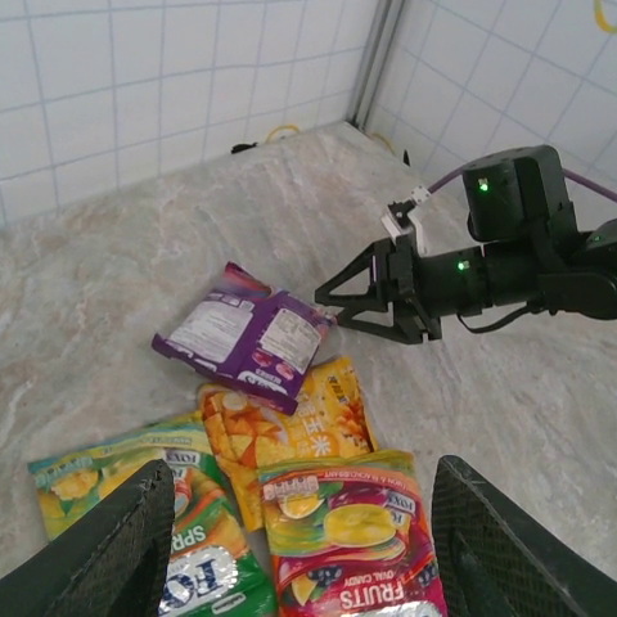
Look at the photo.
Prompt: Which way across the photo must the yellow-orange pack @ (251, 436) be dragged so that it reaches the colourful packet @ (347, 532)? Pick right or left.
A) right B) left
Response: A

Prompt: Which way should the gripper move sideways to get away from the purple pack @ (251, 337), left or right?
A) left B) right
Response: B

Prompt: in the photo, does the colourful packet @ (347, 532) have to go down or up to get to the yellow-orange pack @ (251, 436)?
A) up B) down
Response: A

